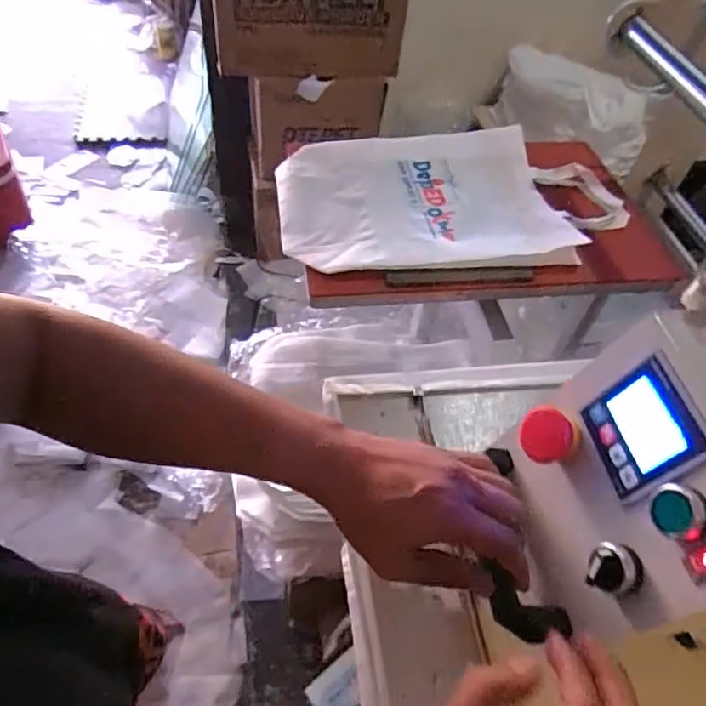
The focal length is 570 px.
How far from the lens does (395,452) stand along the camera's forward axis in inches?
15.30

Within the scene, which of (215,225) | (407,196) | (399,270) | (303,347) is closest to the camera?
(399,270)

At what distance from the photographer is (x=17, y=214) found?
2007mm

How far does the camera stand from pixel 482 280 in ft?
2.880

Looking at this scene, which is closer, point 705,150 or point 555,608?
point 555,608

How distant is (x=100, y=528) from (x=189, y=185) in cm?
145.8

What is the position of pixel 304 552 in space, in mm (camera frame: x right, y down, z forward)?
(-88, 359, 1022)

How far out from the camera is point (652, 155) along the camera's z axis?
3.829 feet

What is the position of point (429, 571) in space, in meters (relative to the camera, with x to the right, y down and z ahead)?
(0.050, 0.140, 0.365)

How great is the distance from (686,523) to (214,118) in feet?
7.135

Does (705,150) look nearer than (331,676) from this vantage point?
No

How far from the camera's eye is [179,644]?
54.32 inches

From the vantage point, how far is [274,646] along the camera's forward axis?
4.340ft

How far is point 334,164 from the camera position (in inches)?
40.61

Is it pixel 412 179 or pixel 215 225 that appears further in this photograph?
pixel 215 225

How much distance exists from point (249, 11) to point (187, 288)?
95.8cm

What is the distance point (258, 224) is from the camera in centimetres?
204.4

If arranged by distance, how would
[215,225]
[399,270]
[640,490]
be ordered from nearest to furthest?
[640,490] < [399,270] < [215,225]

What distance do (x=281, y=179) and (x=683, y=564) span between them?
2.783 feet

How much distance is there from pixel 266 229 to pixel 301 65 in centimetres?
54.6

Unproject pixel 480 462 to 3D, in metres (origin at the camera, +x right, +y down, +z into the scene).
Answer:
(0.090, 0.078, 0.403)

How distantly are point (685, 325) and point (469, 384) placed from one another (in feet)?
0.821

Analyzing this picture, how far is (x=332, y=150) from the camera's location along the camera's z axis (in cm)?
107.0
